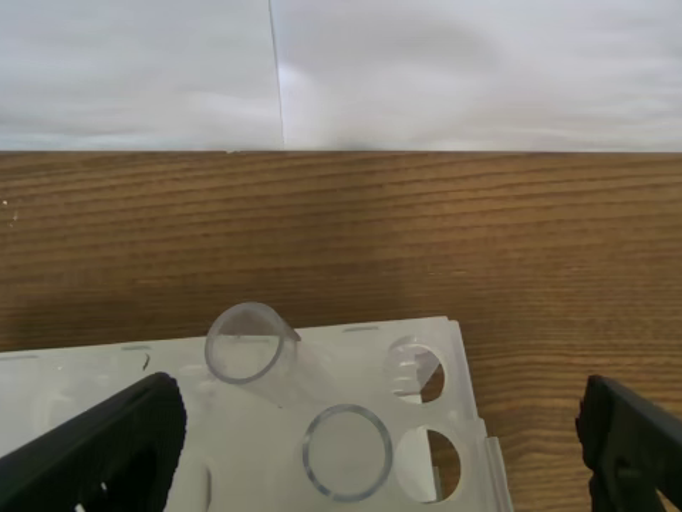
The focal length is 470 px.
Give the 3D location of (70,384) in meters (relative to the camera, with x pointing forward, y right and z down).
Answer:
(0.127, -0.071, 0.034)

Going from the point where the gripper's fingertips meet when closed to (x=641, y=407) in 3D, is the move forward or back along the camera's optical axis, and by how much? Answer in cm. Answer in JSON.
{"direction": "back", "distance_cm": 2.3}

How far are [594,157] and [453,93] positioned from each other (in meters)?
0.114

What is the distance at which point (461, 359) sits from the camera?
13.2 cm

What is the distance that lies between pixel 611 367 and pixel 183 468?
204 millimetres

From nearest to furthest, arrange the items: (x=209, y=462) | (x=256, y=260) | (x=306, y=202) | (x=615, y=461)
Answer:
(x=615, y=461) → (x=209, y=462) → (x=256, y=260) → (x=306, y=202)

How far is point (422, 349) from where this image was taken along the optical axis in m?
0.133

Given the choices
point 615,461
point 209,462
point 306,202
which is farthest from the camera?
point 306,202

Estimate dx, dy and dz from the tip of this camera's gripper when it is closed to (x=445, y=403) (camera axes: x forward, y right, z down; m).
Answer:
(0.029, 0.021, 0.010)

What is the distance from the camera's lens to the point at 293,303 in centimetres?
23.9

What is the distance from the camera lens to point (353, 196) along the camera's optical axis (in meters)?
0.275

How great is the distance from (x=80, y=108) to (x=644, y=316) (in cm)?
32.5

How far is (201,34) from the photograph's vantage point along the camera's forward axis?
0.746ft

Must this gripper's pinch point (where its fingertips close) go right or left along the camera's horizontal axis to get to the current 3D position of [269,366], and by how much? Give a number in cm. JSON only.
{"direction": "left", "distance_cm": 2.8}

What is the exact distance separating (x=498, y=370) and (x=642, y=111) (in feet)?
0.617

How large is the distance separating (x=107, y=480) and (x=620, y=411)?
87 mm

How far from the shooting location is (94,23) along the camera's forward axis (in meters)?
0.222

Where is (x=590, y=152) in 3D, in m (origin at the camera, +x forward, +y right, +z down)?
(0.297, 0.166, -0.069)

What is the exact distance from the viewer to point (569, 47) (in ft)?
0.770

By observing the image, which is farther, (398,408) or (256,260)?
(256,260)

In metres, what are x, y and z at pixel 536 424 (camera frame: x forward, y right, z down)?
(0.210, 0.092, 0.079)

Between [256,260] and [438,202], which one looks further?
[438,202]

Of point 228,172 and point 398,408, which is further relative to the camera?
point 228,172

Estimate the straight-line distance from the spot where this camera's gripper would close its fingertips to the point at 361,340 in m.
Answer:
0.036

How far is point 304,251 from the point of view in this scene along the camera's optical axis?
25.5cm

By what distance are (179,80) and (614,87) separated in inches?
9.49

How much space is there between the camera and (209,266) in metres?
0.249
